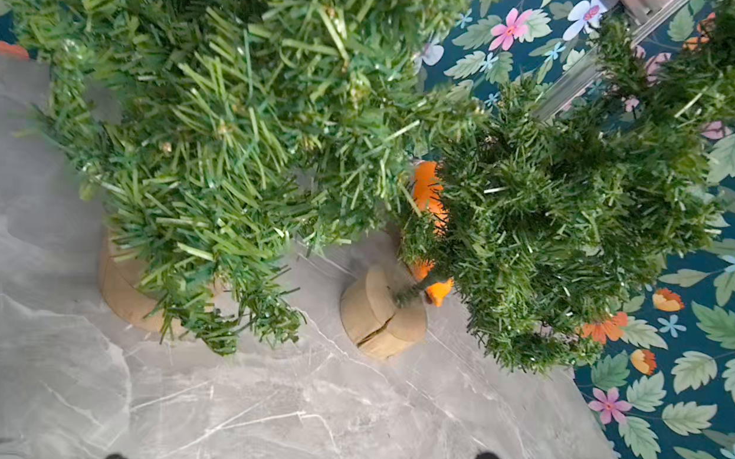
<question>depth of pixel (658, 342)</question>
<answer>73.0 cm or so.</answer>
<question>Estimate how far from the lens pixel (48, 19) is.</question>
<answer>17.2 cm.</answer>
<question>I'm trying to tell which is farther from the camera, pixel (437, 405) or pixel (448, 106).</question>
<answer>Pixel (437, 405) sits farther back.</answer>
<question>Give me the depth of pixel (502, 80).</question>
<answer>It's roughly 77.0 cm from the lens.</answer>
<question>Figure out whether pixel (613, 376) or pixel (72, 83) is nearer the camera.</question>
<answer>Pixel (72, 83), by the look of it.</answer>
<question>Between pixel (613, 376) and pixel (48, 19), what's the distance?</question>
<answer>approx 90.2 cm</answer>
